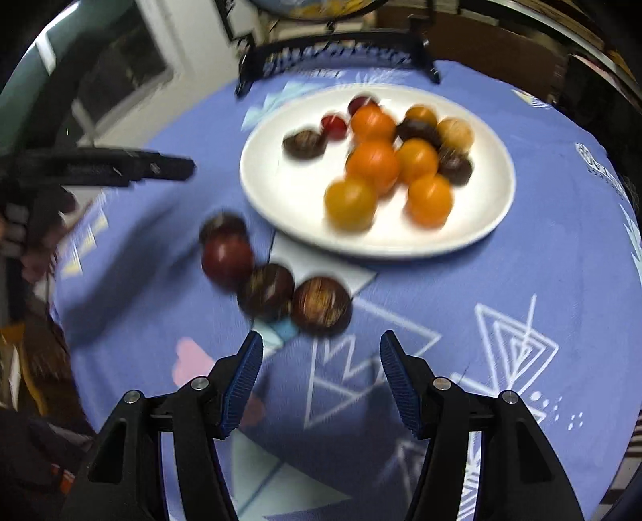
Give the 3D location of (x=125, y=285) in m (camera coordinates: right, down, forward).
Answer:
(-0.211, 0.014, 0.202)

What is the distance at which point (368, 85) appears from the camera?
244 mm

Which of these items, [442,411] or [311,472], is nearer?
[442,411]

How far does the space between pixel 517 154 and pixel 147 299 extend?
44.2 cm

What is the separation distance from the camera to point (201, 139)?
12.24 inches

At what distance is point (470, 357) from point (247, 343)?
0.14 meters

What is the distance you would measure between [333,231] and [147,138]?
1.30 metres

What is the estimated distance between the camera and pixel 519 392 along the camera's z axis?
113 millimetres

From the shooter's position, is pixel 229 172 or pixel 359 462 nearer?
pixel 359 462

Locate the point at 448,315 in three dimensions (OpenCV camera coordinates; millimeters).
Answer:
(84, 29, 149)

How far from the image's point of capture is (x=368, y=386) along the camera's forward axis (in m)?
0.14

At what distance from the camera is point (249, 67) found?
352 millimetres

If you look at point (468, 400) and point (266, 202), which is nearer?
point (468, 400)

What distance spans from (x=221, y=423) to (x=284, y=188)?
19.1cm

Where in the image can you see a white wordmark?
(598,165)

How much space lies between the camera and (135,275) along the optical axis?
0.677 feet

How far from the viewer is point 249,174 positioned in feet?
0.63

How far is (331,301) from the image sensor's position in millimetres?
146
